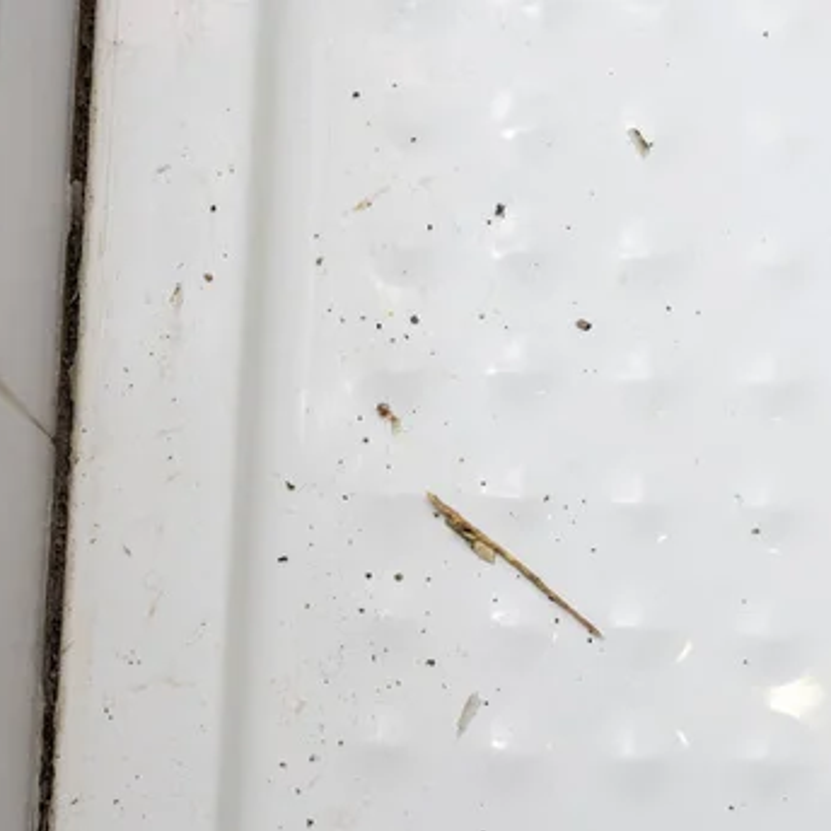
In this picture, how far from the camera is the small wood splinter at (498, 551)? about 241 millimetres
How long is it, the small wood splinter at (498, 551)? about 30 millimetres
